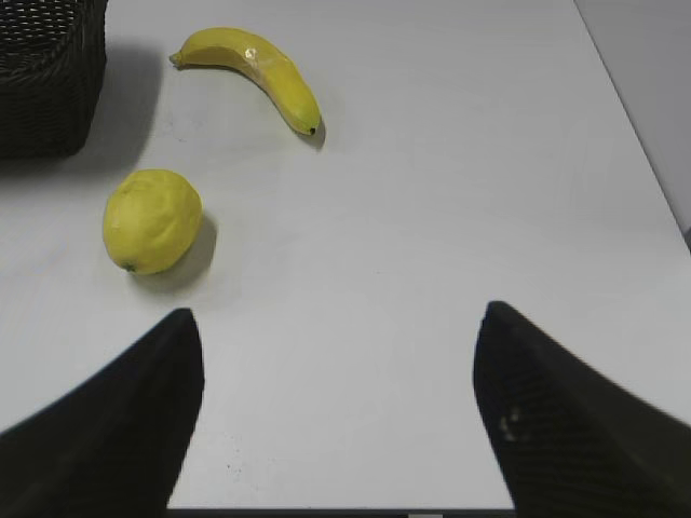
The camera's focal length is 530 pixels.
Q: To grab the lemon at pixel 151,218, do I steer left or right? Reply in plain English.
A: Aligning the TCP with the lemon at pixel 151,218 requires a shift to the left.
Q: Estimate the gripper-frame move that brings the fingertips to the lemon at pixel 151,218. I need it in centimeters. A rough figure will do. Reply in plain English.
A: Using the gripper's own axes, the move from the fingertips to the lemon at pixel 151,218 is 13 centimeters left, 6 centimeters down and 24 centimeters forward.
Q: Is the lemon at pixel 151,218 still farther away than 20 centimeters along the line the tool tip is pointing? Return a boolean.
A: true
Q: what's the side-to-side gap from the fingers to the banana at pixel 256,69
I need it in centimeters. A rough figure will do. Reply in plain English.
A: The left-right offset of the banana at pixel 256,69 with respect to the end effector is 7 centimeters left.
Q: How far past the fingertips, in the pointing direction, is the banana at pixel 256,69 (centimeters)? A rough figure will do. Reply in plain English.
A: Looking down the gripper's axis, the fingertips are behind the banana at pixel 256,69 by 43 centimeters.
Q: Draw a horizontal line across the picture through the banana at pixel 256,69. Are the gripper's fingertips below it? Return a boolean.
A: True.
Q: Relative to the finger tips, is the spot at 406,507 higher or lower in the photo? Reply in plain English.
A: The spot at 406,507 is lower in the photo.
